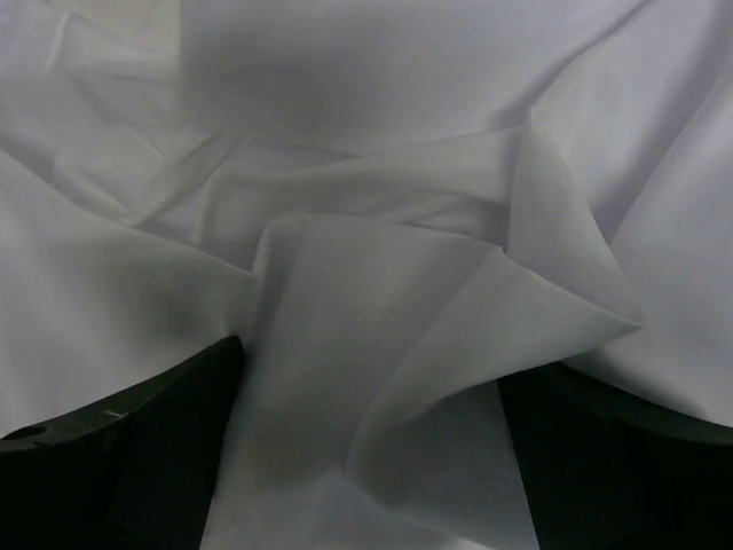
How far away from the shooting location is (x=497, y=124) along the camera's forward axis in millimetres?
135

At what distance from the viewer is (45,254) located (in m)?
0.129

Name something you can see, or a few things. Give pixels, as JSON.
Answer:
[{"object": "shirt", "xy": [378, 149]}]

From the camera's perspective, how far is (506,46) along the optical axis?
0.429ft

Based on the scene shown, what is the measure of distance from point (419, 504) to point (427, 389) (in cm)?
3.6

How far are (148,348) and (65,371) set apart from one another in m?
0.025

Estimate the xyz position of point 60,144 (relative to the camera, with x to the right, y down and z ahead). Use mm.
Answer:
(-86, -37, 122)

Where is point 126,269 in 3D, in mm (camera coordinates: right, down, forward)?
(-71, -2, 129)

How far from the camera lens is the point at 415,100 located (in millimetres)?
135

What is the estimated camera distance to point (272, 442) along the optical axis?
0.423ft

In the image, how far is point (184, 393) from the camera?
104 millimetres

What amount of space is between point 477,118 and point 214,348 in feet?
0.342

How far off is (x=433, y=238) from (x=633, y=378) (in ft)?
0.186

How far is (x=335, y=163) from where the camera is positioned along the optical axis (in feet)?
0.417

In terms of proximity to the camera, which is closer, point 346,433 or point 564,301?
point 564,301

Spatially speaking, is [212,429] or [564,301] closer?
[564,301]

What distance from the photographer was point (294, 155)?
13.3 cm
